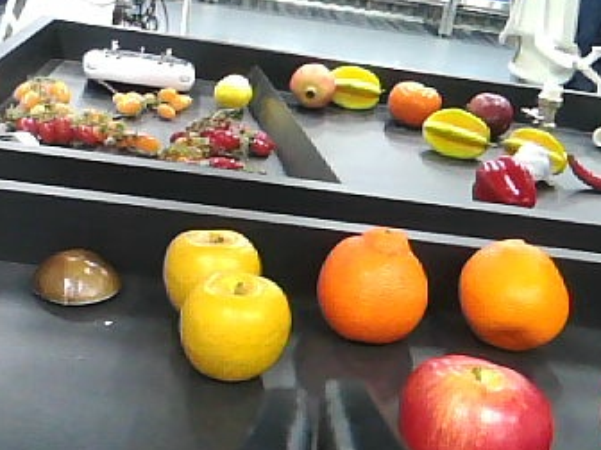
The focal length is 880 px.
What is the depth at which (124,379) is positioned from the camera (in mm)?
642

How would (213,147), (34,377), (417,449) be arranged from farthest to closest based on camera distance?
(213,147) > (34,377) > (417,449)

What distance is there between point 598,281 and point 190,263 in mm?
393

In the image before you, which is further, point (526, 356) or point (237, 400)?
point (526, 356)

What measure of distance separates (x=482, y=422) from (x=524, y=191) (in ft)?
1.960

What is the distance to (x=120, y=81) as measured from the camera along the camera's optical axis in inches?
54.43

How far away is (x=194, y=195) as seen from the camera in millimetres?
904

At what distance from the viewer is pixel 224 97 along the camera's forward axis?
1.389 m

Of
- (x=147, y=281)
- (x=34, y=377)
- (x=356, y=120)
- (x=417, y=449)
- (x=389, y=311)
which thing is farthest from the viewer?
(x=356, y=120)

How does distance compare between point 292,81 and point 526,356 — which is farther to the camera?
point 292,81

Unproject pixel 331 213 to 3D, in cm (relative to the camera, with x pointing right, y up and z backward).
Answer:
(3.3, 1.2, -91.8)

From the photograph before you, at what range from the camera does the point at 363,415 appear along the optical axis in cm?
10.5

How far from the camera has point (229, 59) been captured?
1.540 metres

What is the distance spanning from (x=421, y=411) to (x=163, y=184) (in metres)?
0.434

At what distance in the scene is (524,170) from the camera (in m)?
1.109

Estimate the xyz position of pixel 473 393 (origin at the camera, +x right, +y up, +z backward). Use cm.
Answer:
(10.6, -10.4, -54.4)

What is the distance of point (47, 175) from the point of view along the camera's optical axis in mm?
885

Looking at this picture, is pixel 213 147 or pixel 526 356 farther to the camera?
pixel 213 147

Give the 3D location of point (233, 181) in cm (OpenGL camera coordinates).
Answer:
(-6.8, 4.4, -90.0)

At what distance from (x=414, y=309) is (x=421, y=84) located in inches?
32.77

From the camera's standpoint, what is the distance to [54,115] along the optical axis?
3.836ft

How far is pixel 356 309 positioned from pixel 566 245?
32.4 centimetres

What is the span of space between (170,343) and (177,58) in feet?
3.031
